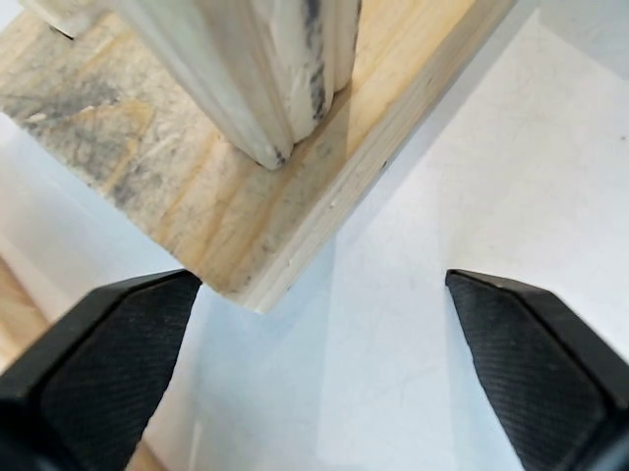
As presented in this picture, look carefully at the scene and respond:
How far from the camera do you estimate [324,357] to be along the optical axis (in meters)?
0.103

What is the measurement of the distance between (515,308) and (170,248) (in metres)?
0.087

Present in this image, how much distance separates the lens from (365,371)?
0.328 ft

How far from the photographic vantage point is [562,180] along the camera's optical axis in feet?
0.344

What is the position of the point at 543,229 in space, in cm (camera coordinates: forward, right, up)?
(10.2, 7.6, 0.9)

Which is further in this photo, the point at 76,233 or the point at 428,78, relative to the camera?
the point at 76,233

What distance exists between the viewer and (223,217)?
80mm

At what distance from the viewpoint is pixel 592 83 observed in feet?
0.367

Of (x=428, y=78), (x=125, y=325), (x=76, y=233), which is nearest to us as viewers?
(x=125, y=325)

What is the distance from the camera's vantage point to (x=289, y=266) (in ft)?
0.302

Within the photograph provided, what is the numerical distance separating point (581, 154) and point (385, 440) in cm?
12.0

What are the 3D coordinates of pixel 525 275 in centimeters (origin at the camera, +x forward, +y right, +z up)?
(9.9, 6.8, -0.6)

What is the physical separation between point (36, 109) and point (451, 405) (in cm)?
16.4

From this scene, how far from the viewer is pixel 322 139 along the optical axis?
80 mm

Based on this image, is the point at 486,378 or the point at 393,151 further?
the point at 393,151

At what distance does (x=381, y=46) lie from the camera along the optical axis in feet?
0.276

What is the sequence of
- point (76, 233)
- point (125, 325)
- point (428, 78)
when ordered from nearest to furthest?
point (125, 325) < point (428, 78) < point (76, 233)

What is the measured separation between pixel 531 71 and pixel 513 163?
0.042m

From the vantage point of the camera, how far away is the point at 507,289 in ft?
0.235

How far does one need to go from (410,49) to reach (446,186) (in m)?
0.047

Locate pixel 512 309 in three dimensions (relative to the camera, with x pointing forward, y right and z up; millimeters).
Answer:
(69, 44, -12)

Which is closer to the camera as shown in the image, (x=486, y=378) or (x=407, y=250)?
(x=486, y=378)
